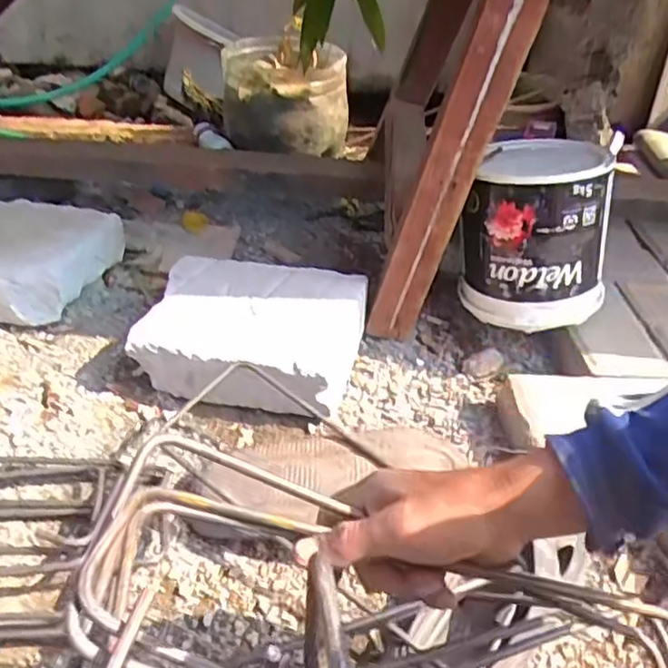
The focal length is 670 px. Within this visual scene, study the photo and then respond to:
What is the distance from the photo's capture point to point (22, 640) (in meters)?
0.54

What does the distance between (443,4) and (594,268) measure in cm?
35.4

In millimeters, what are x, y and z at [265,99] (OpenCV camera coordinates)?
(-115, -395, 1127)

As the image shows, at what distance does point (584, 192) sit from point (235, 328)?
0.41 metres

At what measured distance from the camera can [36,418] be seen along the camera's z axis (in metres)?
0.72

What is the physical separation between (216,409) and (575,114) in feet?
3.23

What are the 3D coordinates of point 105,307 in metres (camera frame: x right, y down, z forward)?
(-0.304, -0.036, 0.891)

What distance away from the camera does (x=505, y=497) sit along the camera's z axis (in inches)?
14.10

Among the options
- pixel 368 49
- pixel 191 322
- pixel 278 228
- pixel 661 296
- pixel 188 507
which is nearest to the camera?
pixel 188 507

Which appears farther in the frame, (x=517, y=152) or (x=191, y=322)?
(x=517, y=152)

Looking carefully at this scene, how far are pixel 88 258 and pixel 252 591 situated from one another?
497 mm

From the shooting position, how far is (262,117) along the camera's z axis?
1.16 meters

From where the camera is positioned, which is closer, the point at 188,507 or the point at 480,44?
the point at 188,507

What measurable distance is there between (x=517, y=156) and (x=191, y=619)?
24.96 inches

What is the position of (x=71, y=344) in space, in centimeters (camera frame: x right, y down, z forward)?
(-32.3, 1.3, 82.2)

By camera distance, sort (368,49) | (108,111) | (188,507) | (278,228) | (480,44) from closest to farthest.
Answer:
1. (188,507)
2. (480,44)
3. (278,228)
4. (368,49)
5. (108,111)

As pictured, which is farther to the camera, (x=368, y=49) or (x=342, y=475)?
(x=368, y=49)

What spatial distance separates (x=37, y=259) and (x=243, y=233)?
328mm

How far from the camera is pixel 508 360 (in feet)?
2.81

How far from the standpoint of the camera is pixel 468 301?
83.6cm

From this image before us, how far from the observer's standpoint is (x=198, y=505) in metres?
0.37

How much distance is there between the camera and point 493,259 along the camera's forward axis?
773 mm

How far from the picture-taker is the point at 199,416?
0.74 meters
